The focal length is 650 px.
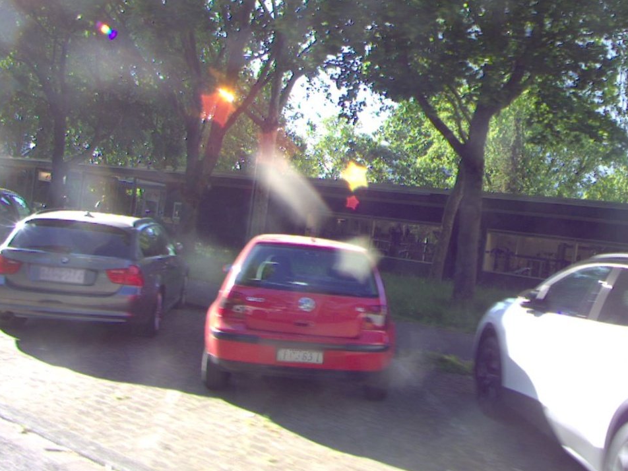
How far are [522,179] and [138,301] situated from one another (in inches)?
1788

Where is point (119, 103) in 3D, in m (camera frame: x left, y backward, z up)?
(8.10, -30.11, 5.40)

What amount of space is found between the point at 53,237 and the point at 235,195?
2757cm

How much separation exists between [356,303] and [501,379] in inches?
56.7

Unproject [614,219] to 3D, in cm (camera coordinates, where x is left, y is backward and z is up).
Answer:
(-1048, -2142, 59)

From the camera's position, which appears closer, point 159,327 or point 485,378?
point 485,378

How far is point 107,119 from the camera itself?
28.0 metres

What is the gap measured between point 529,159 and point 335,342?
1633 inches

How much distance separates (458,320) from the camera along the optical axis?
12038mm

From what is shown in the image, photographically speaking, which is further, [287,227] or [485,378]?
[287,227]

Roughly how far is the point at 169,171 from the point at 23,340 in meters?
28.7

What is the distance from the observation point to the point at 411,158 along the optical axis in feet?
200

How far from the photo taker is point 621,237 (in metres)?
23.1

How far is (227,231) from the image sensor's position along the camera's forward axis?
3594 cm

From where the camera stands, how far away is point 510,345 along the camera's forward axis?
536 cm

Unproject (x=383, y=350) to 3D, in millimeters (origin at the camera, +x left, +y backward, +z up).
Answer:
(-616, -5677, -970)

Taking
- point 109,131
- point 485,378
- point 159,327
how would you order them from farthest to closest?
point 109,131 → point 159,327 → point 485,378

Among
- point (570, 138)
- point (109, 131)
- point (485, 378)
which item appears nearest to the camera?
point (485, 378)

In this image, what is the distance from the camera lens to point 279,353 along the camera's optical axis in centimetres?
556

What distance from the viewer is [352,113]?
21.7 m

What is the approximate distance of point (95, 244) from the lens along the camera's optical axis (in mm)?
8420

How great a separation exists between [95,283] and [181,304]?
11.8 feet

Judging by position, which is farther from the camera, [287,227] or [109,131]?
[287,227]
